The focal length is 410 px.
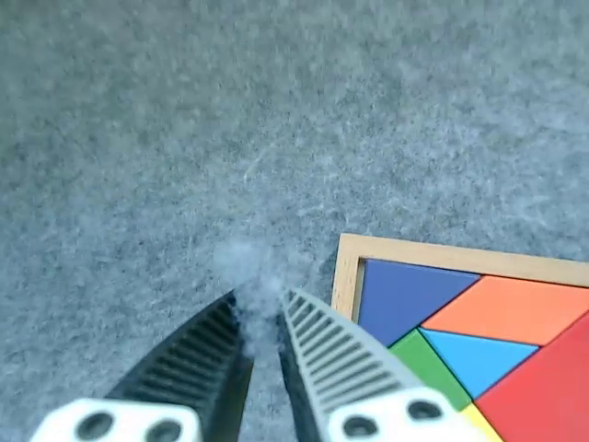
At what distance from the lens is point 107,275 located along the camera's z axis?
0.655 feet

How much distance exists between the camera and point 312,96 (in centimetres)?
20.1

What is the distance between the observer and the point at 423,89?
195mm

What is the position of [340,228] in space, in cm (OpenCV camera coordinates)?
(2.2, 0.3, 19.1)

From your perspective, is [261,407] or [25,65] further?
[25,65]

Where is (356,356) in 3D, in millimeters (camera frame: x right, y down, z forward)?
(14, 30, 93)

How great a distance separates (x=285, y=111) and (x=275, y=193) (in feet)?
0.133

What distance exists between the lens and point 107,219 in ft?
0.669

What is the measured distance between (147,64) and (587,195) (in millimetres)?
216

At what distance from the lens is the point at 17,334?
7.88 inches

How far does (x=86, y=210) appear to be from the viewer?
20.6cm

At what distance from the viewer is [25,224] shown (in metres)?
0.208

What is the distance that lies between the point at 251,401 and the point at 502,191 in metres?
0.145

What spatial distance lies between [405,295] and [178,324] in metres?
0.103

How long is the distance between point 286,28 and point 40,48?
0.133 m

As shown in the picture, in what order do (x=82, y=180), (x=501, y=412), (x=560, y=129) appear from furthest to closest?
1. (x=82, y=180)
2. (x=560, y=129)
3. (x=501, y=412)

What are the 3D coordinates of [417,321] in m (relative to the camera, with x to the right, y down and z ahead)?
(0.051, 0.041, 0.172)

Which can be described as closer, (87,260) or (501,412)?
(501,412)

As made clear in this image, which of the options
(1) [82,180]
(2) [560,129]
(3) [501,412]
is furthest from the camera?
(1) [82,180]

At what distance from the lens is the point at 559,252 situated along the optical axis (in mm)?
180

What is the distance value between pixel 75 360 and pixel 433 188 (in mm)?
184

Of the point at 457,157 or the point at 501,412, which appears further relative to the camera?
the point at 457,157

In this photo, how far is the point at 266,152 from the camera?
200mm
